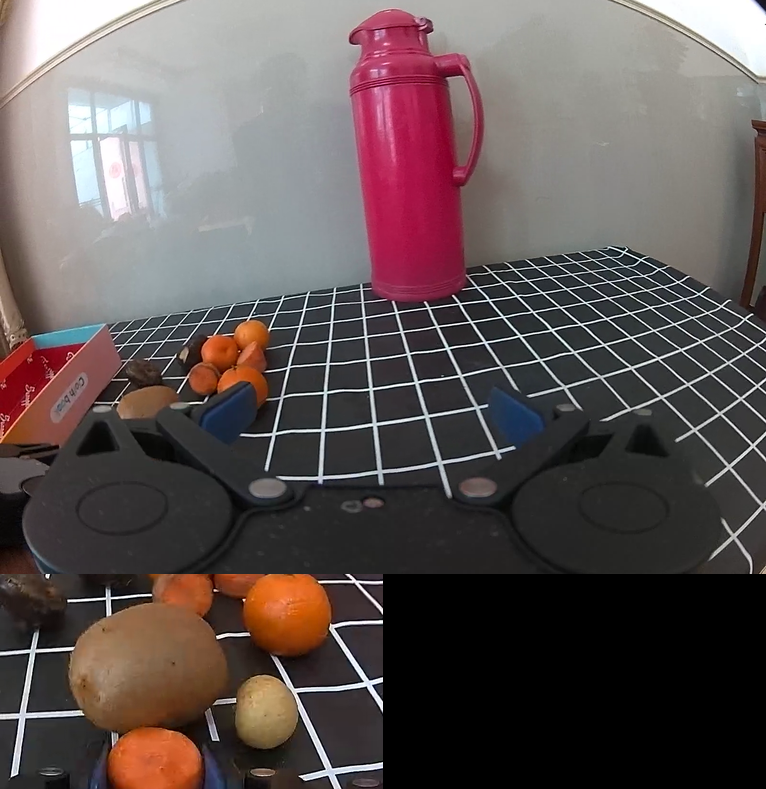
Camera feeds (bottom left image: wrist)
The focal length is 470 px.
(1) need width of the small yellowish-green round fruit @ (266, 712)
Solution: About 24 mm.
(2) What's the camera's distance to the orange carrot chunk @ (155, 779)?
Solution: About 131 mm.
